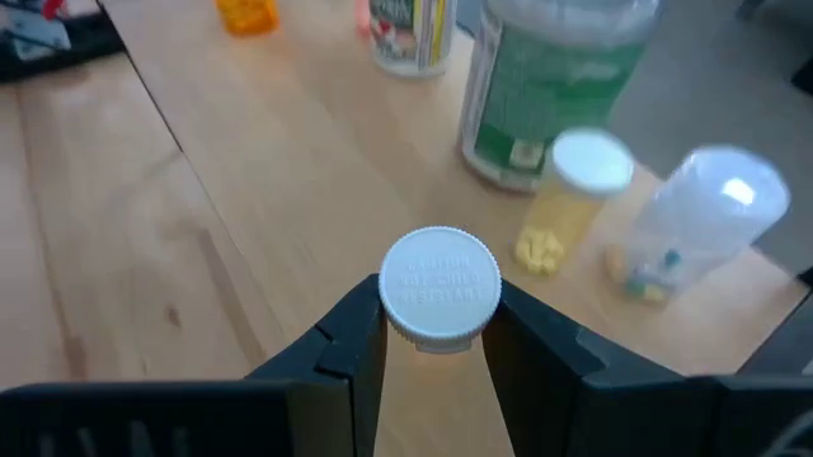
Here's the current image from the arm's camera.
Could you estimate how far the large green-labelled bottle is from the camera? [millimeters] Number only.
148
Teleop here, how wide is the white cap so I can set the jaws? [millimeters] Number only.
26
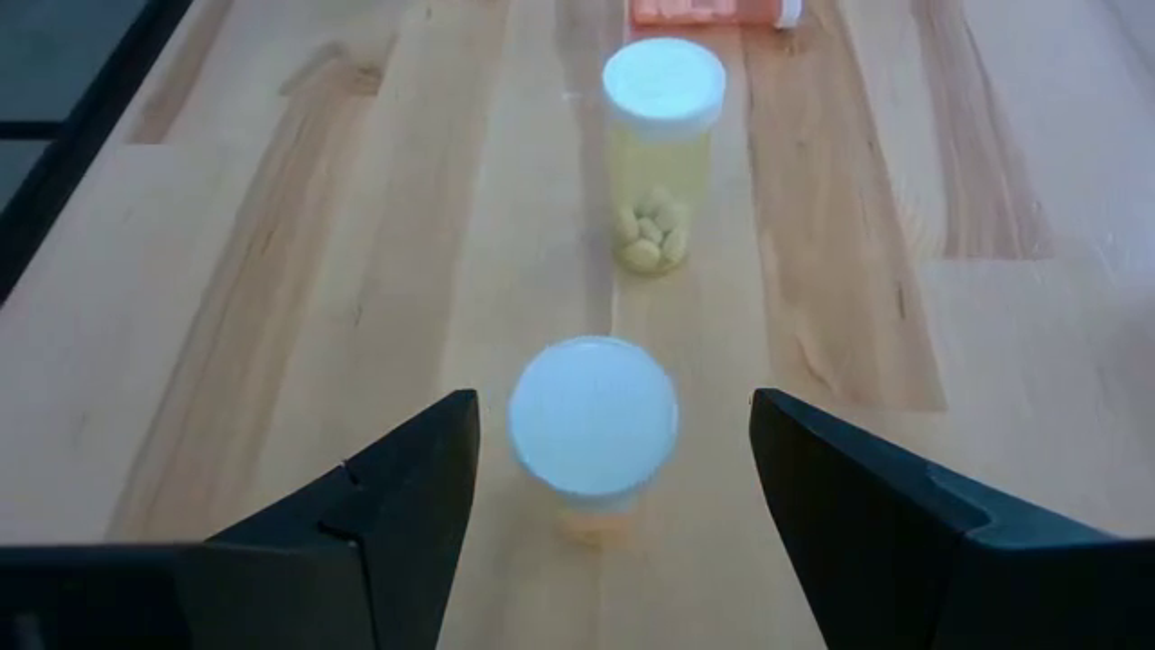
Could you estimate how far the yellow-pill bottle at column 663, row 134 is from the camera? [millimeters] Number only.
129
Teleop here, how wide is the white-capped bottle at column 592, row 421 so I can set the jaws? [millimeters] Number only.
27
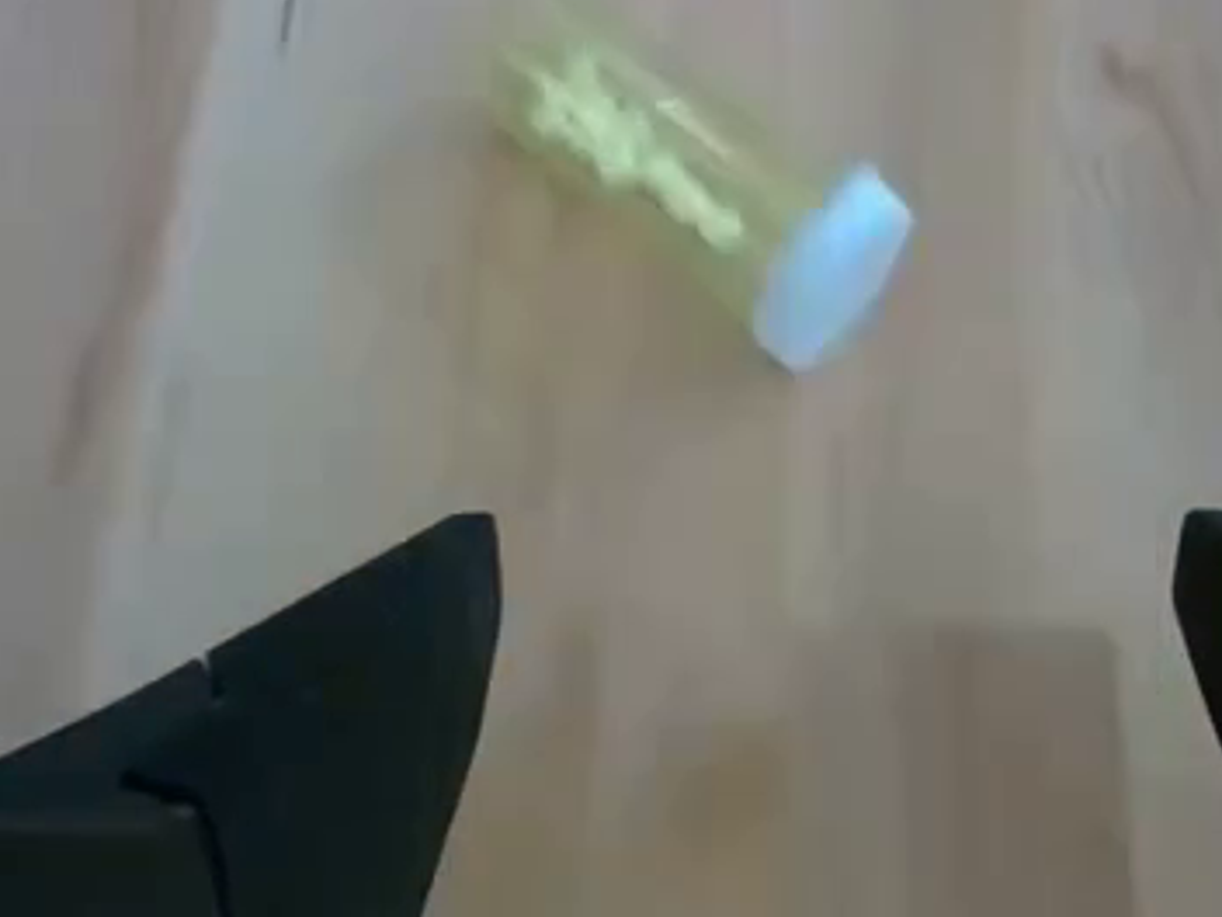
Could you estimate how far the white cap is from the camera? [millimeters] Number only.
152
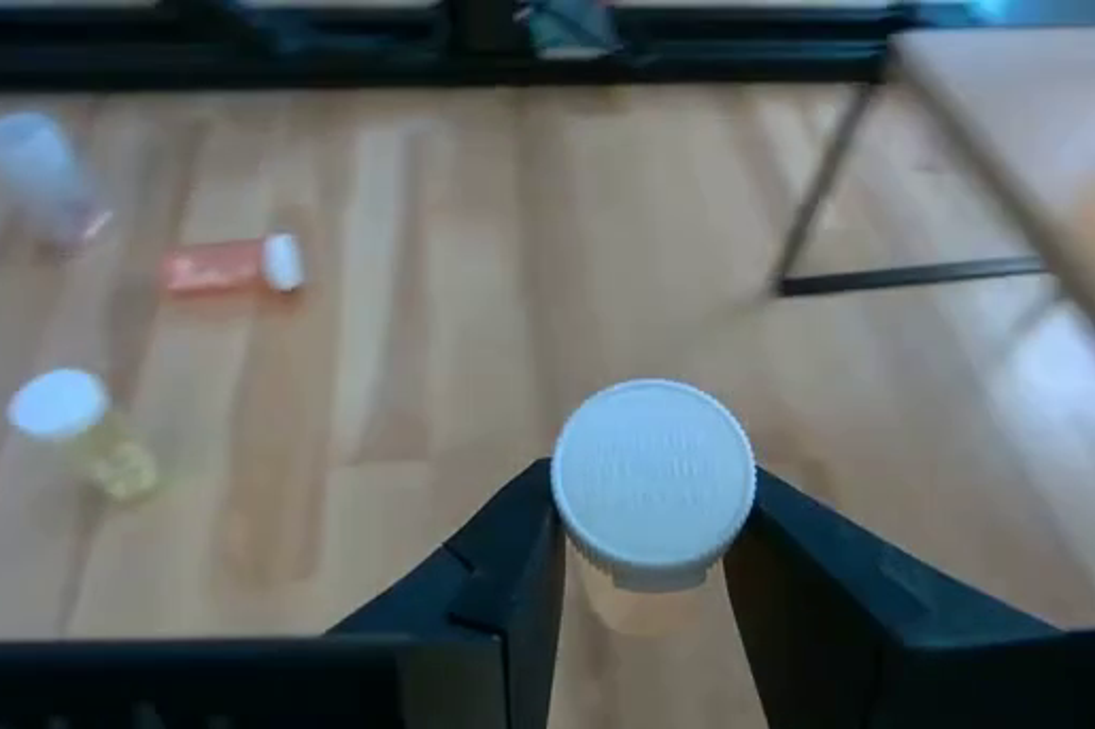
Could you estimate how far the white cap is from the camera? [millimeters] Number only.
88
